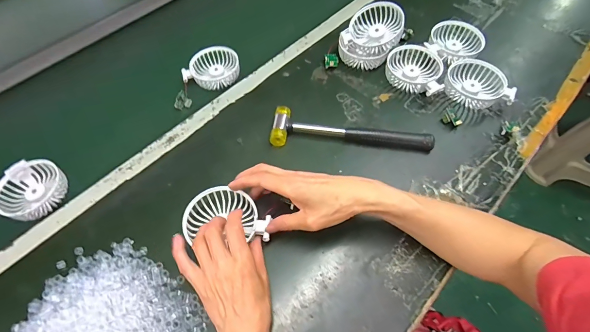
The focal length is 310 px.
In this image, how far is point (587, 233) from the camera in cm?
109.5

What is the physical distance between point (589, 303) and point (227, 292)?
30.0cm

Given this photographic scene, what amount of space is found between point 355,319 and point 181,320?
0.20 m

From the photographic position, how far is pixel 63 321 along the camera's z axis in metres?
0.34

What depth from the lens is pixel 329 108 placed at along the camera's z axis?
0.51 meters

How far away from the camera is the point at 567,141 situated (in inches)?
43.08

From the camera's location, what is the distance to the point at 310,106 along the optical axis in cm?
51.4

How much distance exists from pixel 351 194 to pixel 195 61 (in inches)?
16.35

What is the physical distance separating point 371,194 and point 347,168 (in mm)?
118

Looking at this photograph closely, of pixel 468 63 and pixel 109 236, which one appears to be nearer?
pixel 109 236

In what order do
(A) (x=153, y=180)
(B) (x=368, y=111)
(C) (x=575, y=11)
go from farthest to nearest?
(C) (x=575, y=11), (B) (x=368, y=111), (A) (x=153, y=180)

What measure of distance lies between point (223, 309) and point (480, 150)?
0.42 metres

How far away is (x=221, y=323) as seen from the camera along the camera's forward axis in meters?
0.32

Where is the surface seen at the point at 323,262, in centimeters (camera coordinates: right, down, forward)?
(3.5, 12.0, 39.0)

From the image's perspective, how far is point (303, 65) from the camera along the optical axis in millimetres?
564

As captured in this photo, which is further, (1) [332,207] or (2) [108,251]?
(2) [108,251]

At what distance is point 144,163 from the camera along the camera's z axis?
1.588 ft

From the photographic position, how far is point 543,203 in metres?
1.18

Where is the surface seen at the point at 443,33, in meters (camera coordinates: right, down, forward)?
(0.269, -0.240, 0.566)

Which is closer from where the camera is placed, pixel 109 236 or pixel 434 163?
pixel 109 236

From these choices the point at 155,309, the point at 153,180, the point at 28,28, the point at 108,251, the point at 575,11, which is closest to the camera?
the point at 155,309

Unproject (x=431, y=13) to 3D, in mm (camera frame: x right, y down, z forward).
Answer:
(280, -312, 637)

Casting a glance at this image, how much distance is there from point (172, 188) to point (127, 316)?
16.8 cm
